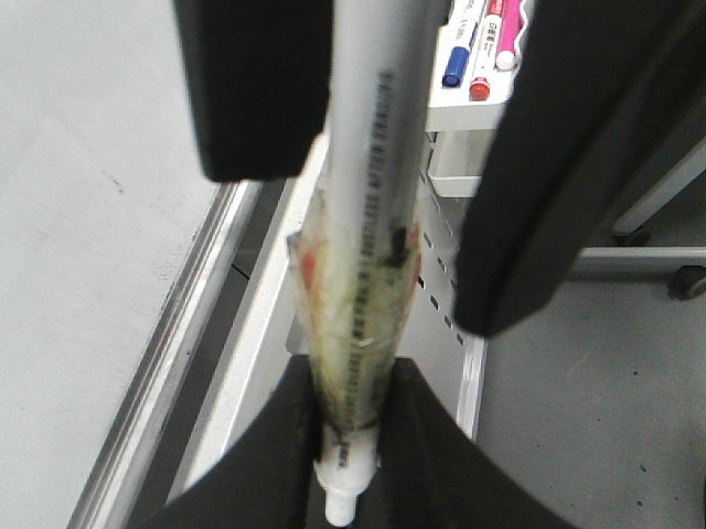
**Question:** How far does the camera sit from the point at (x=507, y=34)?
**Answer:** 42.0cm.

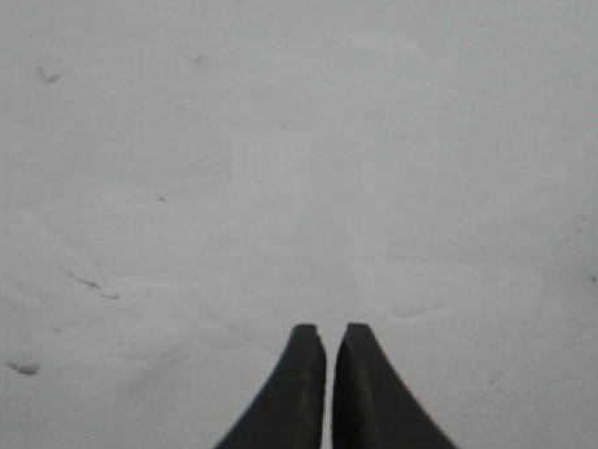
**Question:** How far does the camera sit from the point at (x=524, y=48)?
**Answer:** 16.6cm.

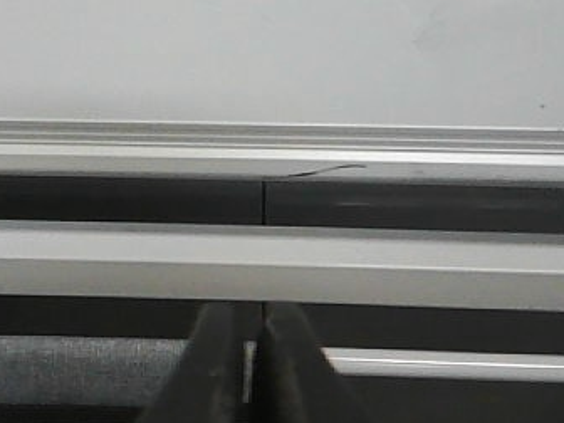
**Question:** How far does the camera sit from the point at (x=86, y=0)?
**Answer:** 21.5cm.

